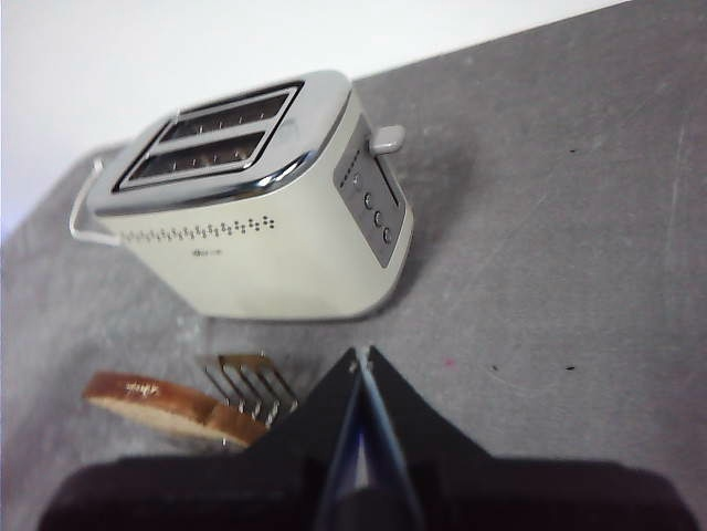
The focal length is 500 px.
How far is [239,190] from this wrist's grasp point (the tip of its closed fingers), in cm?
25.9

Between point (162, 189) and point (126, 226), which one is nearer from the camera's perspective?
point (162, 189)

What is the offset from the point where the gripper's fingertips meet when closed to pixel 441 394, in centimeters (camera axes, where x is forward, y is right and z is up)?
(26.2, 6.0, -7.1)

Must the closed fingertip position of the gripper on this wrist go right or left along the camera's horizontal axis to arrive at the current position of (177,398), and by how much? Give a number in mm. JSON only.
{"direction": "left", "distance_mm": 117}

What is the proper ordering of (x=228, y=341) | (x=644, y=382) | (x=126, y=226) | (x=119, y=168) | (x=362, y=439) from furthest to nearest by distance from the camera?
(x=228, y=341)
(x=119, y=168)
(x=126, y=226)
(x=644, y=382)
(x=362, y=439)

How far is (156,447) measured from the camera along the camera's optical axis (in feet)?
1.532

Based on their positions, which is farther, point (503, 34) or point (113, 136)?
point (113, 136)

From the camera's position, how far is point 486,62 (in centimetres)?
68.3

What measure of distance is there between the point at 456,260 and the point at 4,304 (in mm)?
726

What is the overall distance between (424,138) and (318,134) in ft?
0.962

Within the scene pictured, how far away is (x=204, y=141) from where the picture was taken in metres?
0.418

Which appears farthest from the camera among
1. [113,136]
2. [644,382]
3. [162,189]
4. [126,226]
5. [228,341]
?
[113,136]

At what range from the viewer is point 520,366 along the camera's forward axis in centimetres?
37.4

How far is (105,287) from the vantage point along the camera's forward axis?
69.6 centimetres

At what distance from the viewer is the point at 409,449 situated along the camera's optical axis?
0.266 ft

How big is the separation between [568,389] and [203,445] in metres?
0.300

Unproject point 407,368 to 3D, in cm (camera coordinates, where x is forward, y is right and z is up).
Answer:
(41.3, 3.7, -8.7)

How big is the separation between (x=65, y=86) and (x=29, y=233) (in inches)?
11.74

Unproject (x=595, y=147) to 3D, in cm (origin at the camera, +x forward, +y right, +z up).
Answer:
(49.1, 22.9, 11.4)

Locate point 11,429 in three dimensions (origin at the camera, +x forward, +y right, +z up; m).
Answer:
(0.570, -0.402, -0.190)

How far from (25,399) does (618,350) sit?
0.638m

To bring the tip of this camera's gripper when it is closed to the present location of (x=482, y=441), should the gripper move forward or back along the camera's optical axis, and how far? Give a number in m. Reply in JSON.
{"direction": "forward", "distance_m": 0.227}

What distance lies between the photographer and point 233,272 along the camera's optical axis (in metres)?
0.433

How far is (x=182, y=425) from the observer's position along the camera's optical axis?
0.337 meters

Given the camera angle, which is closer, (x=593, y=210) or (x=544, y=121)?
(x=593, y=210)

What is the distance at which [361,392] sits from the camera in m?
0.108

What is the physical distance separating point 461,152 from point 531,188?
0.114 meters
